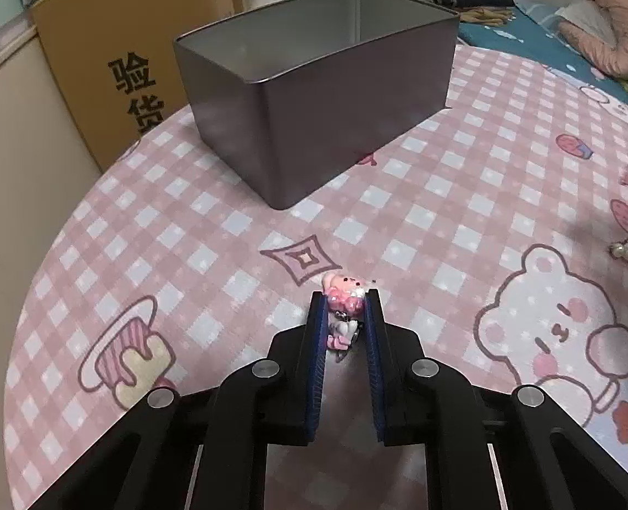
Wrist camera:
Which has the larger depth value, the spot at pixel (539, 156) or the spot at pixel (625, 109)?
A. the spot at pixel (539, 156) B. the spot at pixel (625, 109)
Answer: B. the spot at pixel (625, 109)
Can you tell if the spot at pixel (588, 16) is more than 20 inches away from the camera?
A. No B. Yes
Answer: B. Yes
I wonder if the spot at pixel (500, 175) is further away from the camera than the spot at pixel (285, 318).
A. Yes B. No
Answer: A. Yes
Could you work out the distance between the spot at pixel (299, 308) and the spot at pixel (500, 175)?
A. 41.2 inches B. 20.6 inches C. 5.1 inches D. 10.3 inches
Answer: C. 5.1 inches
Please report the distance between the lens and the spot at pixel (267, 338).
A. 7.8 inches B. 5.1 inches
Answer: B. 5.1 inches
